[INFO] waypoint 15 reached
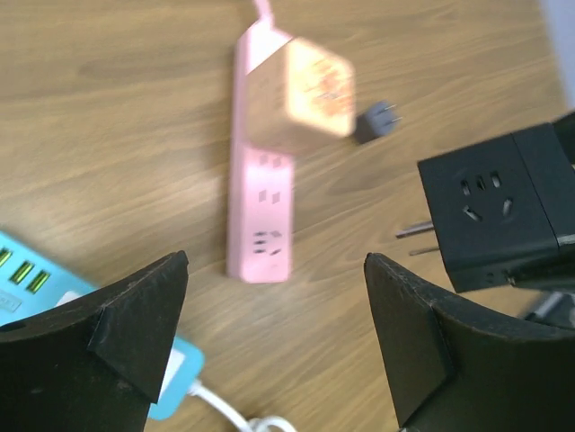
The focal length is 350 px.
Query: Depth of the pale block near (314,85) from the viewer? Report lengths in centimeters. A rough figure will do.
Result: about 23 cm
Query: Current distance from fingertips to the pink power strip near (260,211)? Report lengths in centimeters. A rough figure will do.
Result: about 12 cm
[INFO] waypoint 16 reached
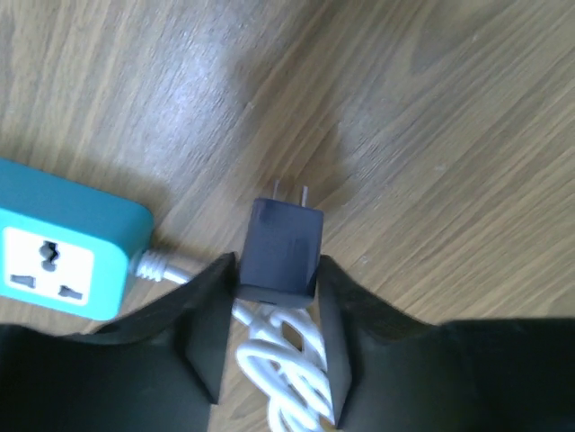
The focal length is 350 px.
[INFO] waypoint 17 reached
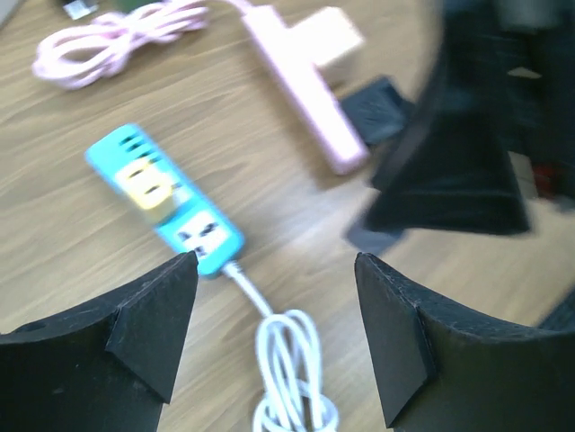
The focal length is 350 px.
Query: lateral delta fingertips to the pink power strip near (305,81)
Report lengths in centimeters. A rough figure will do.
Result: 2 cm to the right
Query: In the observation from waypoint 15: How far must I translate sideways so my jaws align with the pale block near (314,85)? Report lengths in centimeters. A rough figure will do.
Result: 2 cm to the right
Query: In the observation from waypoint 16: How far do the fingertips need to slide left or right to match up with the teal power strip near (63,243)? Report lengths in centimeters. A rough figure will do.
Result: 8 cm to the left
